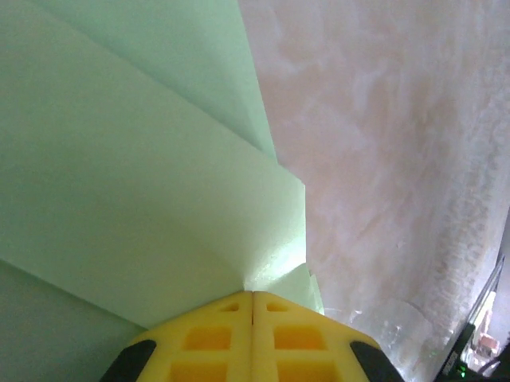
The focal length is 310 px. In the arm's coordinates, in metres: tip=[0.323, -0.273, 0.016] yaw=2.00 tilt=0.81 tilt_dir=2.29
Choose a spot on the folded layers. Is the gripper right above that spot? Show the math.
Folded layers: at (144, 200)
Where the gripper would land: (249, 305)
Gap right in the picture ≈ -0.030 m
Gap up in the picture ≈ 0.039 m
Picture right, in the arm's axes = (cos(yaw), sin(yaw)) = (cos(2.00), sin(2.00)) = (-0.416, 0.909)
Picture up, in the arm's axes = (-sin(yaw), cos(yaw)) = (-0.909, -0.416)
Move = gap right · picture right + gap up · picture up = -0.030 · (-0.416, 0.909) + 0.039 · (-0.909, -0.416) = (-0.023, -0.043) m
Goal = tip + move = (0.323, -0.273) + (-0.023, -0.043) = (0.300, -0.316) m
Length of the move = √((-0.023)² + (-0.043)²) = 0.049 m
Lined up (within 0.02 m)? 0.049 ≥ 0.02, so no
